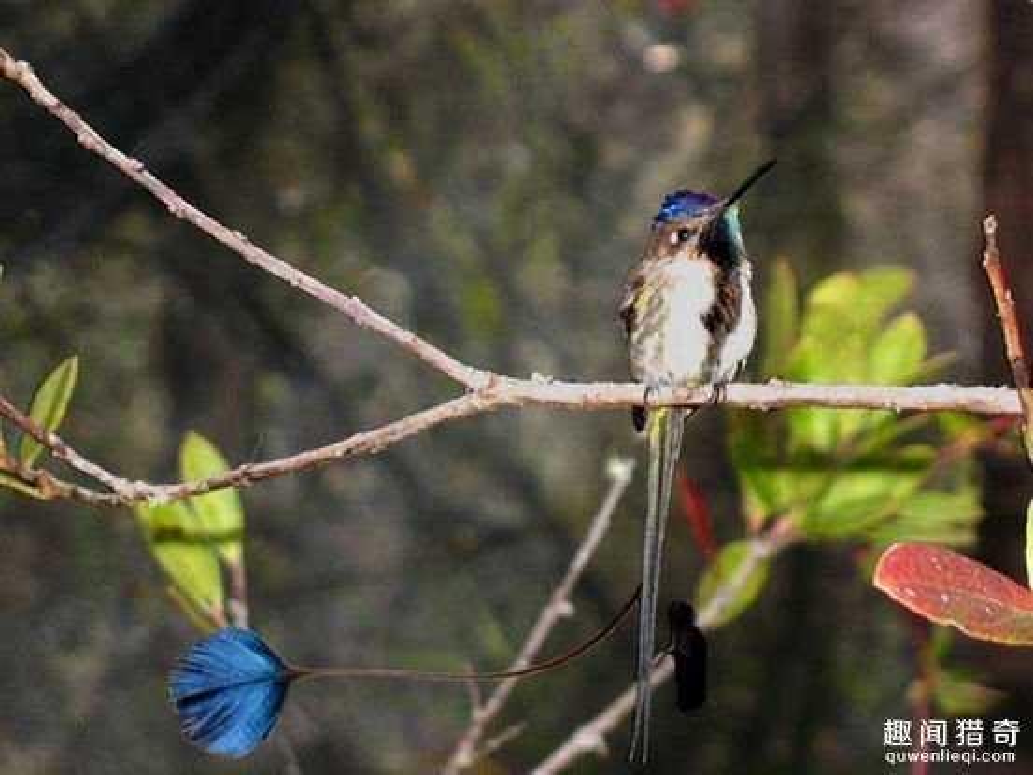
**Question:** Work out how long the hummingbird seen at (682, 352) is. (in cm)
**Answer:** Estimated 14.2 cm.

